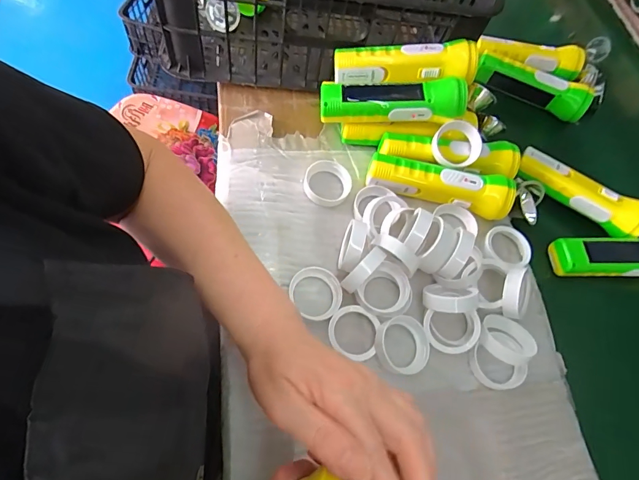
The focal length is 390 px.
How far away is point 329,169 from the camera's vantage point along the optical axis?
45.7 centimetres

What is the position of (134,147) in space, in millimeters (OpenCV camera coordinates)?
(-147, -74, 313)

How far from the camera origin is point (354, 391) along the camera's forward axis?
236 millimetres

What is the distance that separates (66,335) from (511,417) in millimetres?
365

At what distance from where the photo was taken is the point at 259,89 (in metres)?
0.502

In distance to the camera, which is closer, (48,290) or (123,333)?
(48,290)

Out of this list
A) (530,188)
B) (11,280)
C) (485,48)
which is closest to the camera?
(11,280)

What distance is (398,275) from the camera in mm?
393

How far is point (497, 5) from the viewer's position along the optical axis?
1.343 feet

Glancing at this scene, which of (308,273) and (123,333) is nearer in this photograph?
(123,333)

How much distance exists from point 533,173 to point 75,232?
0.479m

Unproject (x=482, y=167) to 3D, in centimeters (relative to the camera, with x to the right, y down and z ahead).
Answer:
(18.5, -8.2, 44.6)

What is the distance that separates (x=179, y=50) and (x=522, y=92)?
45.3cm

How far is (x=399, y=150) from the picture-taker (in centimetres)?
44.5

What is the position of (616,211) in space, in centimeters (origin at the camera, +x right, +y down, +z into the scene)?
(33.3, -3.2, 44.0)

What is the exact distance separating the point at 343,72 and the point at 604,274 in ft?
1.210

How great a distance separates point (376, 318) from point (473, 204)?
0.172 meters

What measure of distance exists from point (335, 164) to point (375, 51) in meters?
0.133

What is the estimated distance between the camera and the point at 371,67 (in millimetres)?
450

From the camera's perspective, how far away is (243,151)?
0.459 metres

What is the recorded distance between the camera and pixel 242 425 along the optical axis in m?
0.341

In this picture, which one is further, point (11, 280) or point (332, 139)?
point (332, 139)

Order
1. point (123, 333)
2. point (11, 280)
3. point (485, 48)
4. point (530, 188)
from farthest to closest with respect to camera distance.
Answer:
point (485, 48), point (530, 188), point (123, 333), point (11, 280)
